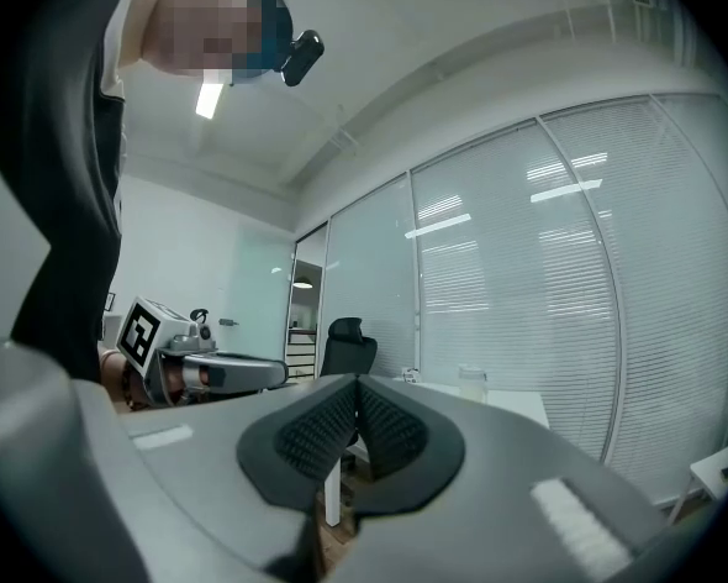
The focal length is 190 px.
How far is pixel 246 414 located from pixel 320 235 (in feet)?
8.466

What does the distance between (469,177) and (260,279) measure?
254.1 centimetres

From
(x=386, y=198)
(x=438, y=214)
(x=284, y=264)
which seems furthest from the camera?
(x=284, y=264)

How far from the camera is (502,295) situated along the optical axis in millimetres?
874

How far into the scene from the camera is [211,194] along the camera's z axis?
6.197ft

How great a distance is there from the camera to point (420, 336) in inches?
45.39

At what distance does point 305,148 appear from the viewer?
6.808 ft

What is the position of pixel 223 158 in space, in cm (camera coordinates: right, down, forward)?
(-203.9, -193.8, 198.7)

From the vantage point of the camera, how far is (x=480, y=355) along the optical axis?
0.906m

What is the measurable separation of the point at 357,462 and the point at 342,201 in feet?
8.177

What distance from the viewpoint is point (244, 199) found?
222.4 cm

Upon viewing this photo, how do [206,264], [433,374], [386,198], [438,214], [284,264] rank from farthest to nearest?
[284,264]
[206,264]
[386,198]
[438,214]
[433,374]

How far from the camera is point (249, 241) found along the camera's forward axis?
2.251m

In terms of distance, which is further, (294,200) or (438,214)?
(294,200)

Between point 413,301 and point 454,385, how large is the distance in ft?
1.887

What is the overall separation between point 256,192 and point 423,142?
236.5 cm

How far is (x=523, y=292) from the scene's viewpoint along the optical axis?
2.623ft

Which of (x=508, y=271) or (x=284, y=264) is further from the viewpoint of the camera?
(x=284, y=264)

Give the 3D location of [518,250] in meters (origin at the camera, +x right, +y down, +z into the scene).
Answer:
(0.836, -0.219, 0.838)

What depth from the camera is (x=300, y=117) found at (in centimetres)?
171.6

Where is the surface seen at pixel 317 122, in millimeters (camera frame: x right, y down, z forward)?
(-565, -2098, 1816)

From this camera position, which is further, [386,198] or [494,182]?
[386,198]

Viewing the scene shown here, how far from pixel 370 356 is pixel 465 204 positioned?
115.0 centimetres
